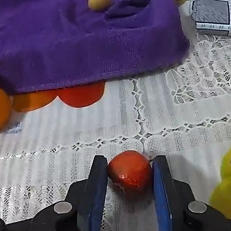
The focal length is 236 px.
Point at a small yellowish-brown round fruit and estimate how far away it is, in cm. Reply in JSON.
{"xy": [100, 0], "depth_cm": 23.8}
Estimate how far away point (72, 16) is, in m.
0.25
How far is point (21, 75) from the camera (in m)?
0.17
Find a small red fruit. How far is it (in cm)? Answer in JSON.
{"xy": [129, 173], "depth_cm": 10.7}
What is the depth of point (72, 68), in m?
0.17
